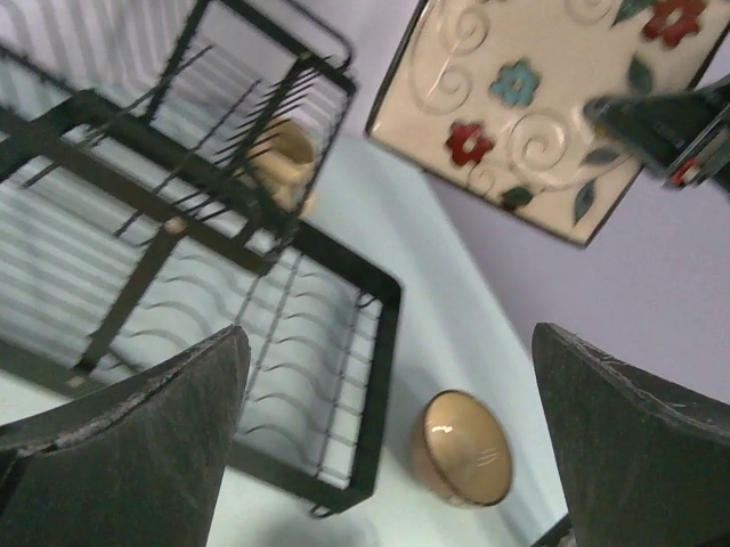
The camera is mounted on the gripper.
Which sits in front relative to the camera, the surface at (444, 426) or the surface at (186, 293)?
the surface at (186, 293)
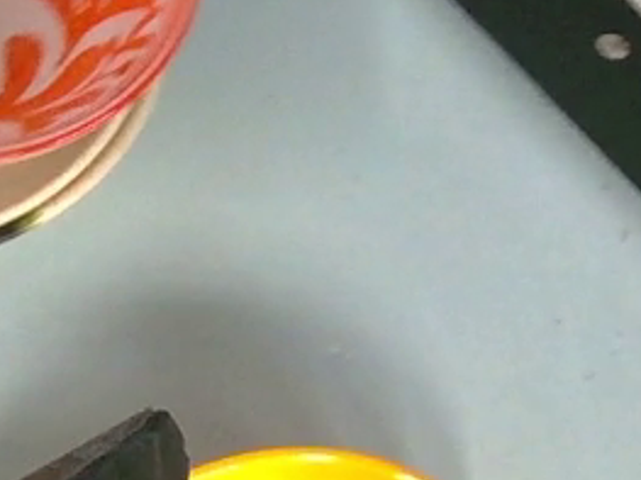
Which sits in front relative to the camera, the surface at (32, 225) or the surface at (488, 152)?
the surface at (32, 225)
